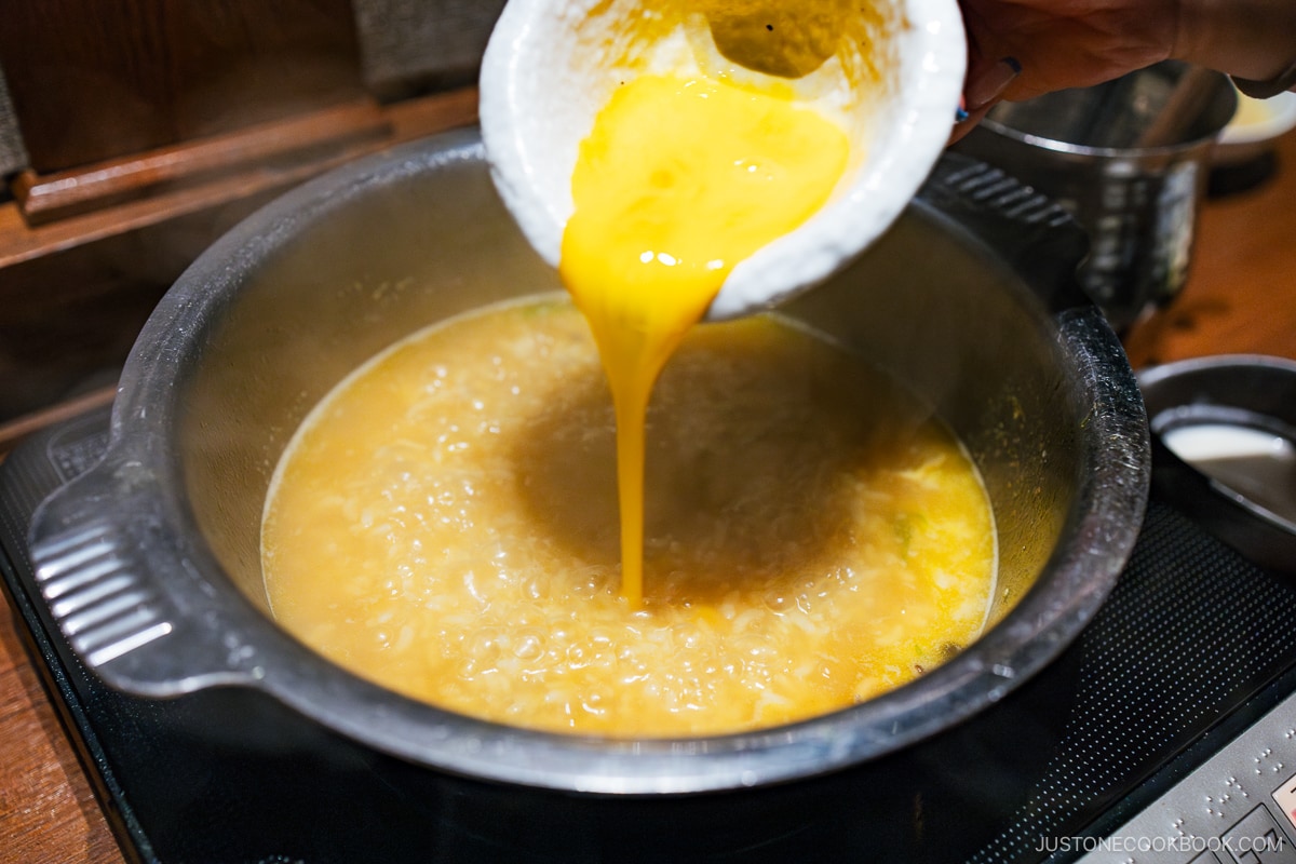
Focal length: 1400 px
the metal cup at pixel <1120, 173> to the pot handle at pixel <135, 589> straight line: 13 in.
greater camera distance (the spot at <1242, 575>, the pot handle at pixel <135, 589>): The spot at <1242, 575>.
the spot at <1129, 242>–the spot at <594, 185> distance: 9 in.
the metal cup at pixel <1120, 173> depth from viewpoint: 19 in.
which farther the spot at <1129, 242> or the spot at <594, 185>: The spot at <1129, 242>.
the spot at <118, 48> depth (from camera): 17 in.
